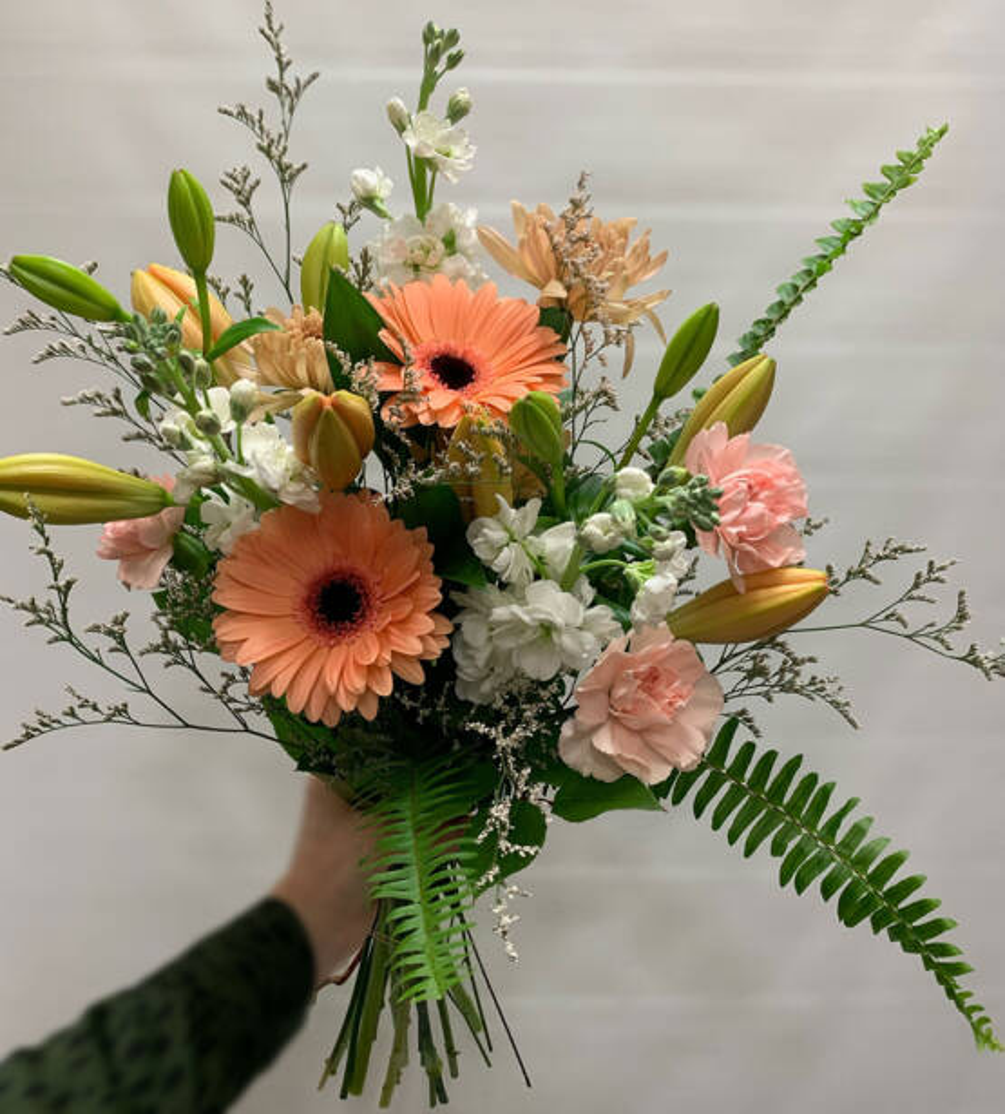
i wonder if the pink carnation at (641,710) is wider than 4.9 inches
(yes/no)
No
i wonder if the light pink carnation at (750,500) is wider than 1.1 inches
(yes/no)
Yes
i wonder if the peach gerbera daisy at (330,605) is wider than 2 inches
(yes/no)
Yes
How far is the light pink carnation at (750,500) from where the picture was taken, in inches?
Approximately 25.9 inches
